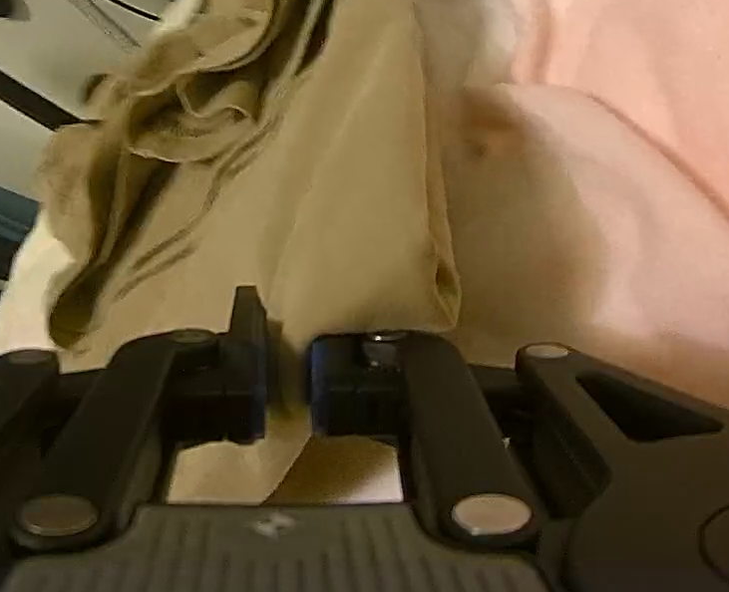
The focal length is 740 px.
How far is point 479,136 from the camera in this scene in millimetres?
202

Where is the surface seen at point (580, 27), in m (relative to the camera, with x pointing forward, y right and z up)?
(0.187, 0.061, 0.070)

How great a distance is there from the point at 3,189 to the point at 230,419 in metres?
1.94

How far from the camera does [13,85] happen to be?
105.5cm

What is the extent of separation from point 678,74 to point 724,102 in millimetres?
17

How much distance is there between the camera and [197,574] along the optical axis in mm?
57

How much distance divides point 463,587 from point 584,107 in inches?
5.68

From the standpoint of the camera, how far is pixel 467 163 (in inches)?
7.95

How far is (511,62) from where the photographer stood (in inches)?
8.04

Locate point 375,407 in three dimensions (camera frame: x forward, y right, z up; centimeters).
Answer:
(9.6, 0.2, -1.5)

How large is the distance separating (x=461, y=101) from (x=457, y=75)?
1.4 cm

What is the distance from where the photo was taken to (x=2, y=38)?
152.5 centimetres

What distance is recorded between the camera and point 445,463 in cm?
7.1

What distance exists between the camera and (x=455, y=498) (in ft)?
0.21

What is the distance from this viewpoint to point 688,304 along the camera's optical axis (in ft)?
0.45

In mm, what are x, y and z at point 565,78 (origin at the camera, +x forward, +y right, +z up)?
(189, 55, 56)

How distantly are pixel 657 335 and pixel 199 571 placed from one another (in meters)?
0.11
